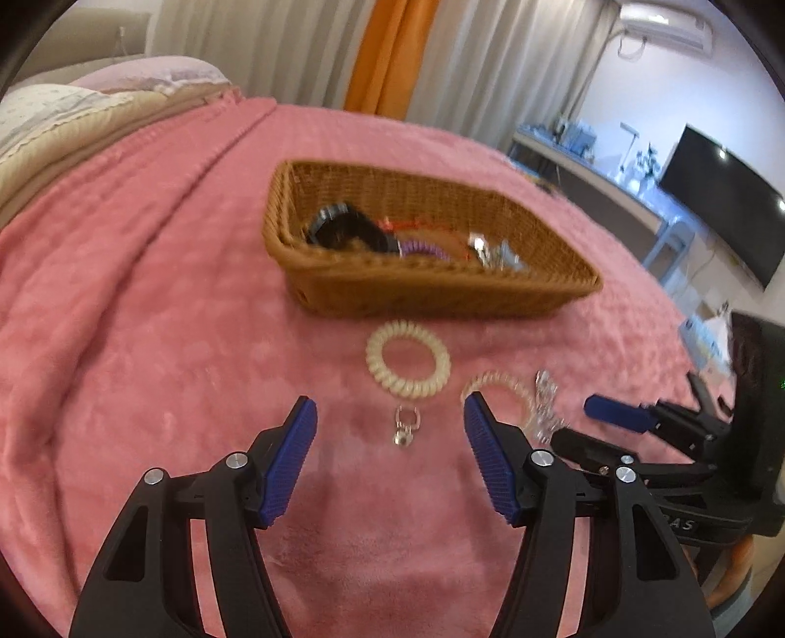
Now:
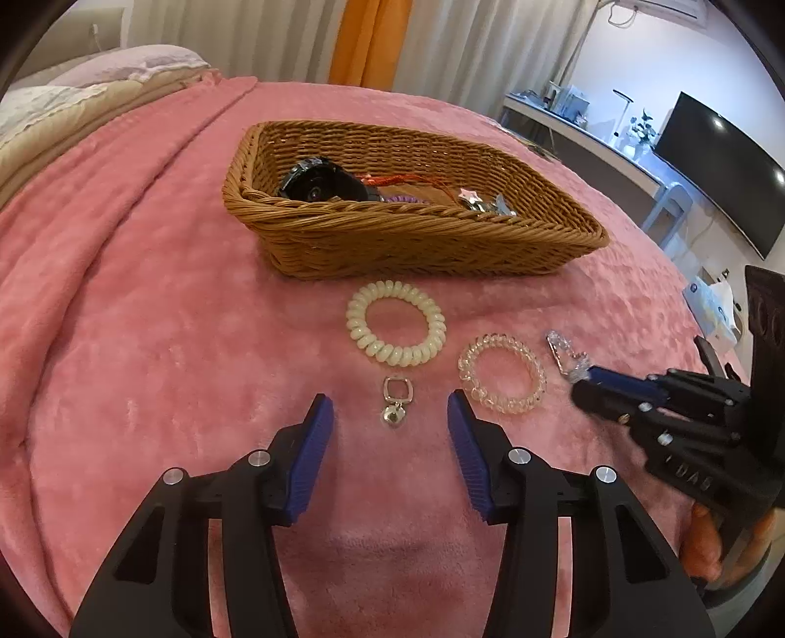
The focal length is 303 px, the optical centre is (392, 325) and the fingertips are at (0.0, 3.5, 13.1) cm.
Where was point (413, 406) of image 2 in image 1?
[420, 432]
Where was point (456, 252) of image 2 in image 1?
[463, 297]
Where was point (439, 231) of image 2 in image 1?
[449, 283]
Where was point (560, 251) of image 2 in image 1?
[556, 297]
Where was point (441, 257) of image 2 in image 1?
[449, 301]
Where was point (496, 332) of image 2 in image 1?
[494, 370]
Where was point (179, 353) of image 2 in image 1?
[215, 373]
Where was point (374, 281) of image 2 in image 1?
[390, 321]
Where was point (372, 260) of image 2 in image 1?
[389, 302]
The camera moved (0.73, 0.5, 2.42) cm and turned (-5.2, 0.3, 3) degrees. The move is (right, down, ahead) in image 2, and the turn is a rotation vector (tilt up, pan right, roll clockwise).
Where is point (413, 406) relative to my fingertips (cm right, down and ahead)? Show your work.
Match in image 1: (420, 432)
Lens distortion: small
With the camera's turn undone = (420, 432) rotated by (5.2, -0.3, -3) degrees = (422, 400)
Shift in x = 422 - 413 = 9 px, too small to triangulate
Depth ≈ 13.6 cm
Right of the camera = (x - centre x) × depth / focal length = (413 - 392) × 13.6 / 303 = 0.9 cm
Down from the camera = (y - centre y) × depth / focal length = (406 - 325) × 13.6 / 303 = 3.6 cm
Offset = (right, down, depth) - fingertips = (0.9, 3.6, 13.6) - (0.0, 3.5, 13.1) = (0.9, 0.1, 0.5) cm
Between the fingers? yes
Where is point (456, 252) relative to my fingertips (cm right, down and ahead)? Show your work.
Match in image 1: (463, 297)
Lens distortion: too large to triangulate
Depth ≈ 18.0 cm
Right of the camera ≈ 3.9 cm
Down from the camera ≈ -4.6 cm
Offset = (right, down, depth) - fingertips = (3.9, -4.6, 18.0) - (0.0, 3.5, 13.1) = (3.9, -8.1, 4.9) cm
Between the fingers? no
